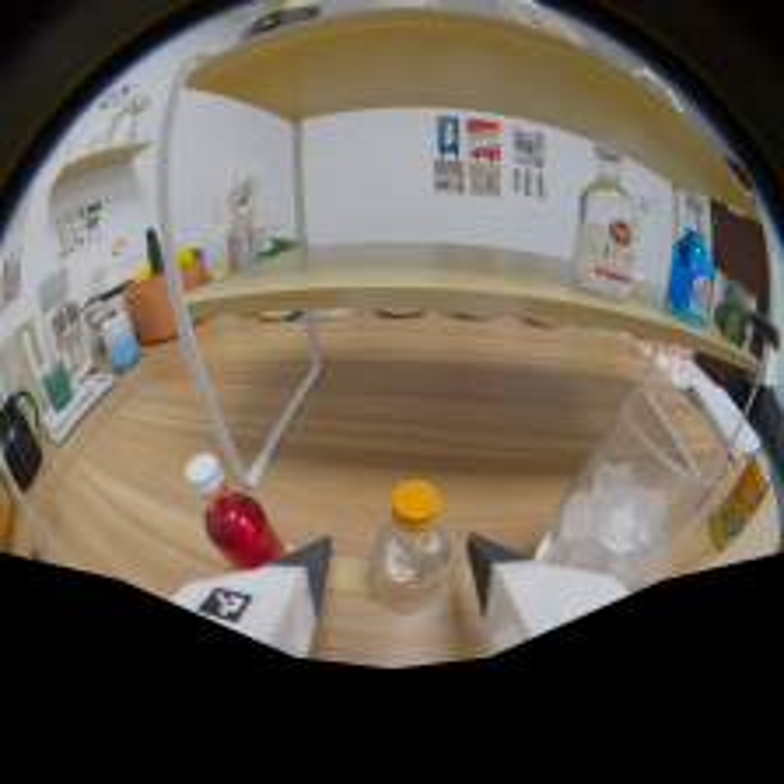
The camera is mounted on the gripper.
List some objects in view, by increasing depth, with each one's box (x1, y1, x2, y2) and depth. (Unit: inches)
1. clear glass liquor bottle: [570, 140, 637, 301], 4.2 in
2. clear bottle with orange cap: [374, 480, 452, 612], 4.7 in
3. red liquid bottle: [186, 455, 284, 570], 5.1 in
4. orange container: [122, 259, 206, 343], 17.8 in

